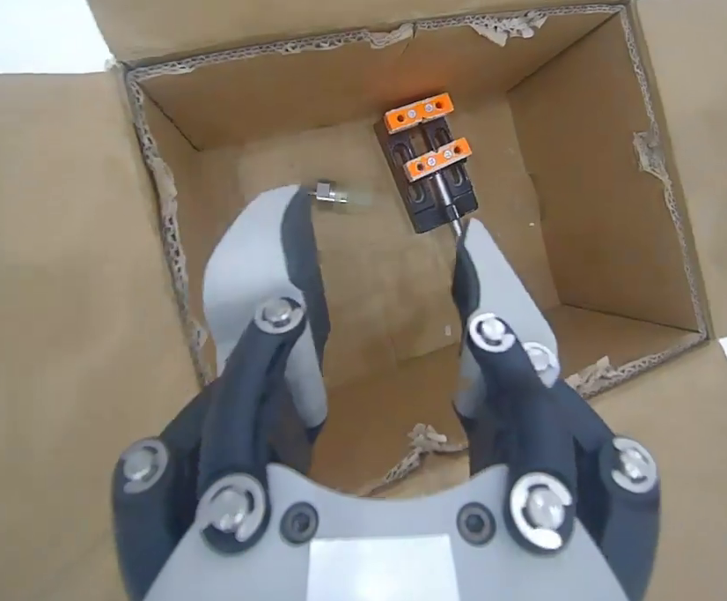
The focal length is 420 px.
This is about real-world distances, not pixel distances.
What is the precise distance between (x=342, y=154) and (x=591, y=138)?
0.20m

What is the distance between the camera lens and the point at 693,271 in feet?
0.84

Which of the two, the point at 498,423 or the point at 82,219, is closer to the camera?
the point at 498,423

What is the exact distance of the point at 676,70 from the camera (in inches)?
8.98

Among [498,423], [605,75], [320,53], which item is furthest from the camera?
[605,75]

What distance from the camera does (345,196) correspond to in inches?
13.91

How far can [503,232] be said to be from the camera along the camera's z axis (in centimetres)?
39.2

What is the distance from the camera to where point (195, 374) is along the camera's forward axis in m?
0.20

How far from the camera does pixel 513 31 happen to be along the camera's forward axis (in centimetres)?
22.6

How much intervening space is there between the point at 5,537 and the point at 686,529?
31.2cm

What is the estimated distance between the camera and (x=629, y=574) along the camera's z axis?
0.214 ft

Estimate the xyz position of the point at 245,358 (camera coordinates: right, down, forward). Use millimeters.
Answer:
(-22, 10, 83)

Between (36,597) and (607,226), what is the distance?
385 millimetres

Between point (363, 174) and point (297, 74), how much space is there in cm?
14.2

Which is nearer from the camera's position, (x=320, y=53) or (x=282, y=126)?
(x=320, y=53)

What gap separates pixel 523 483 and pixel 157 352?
0.556ft

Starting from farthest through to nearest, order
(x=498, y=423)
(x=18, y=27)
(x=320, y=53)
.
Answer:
(x=18, y=27) > (x=320, y=53) > (x=498, y=423)

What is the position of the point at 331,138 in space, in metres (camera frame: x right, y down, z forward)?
(-0.029, -0.140, 0.356)

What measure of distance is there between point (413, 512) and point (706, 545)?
254 mm

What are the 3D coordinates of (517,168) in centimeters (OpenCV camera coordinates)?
(15.0, -12.7, 38.7)

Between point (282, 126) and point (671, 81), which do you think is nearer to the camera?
point (671, 81)

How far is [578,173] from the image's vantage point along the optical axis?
323mm

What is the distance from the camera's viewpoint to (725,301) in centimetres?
25.2
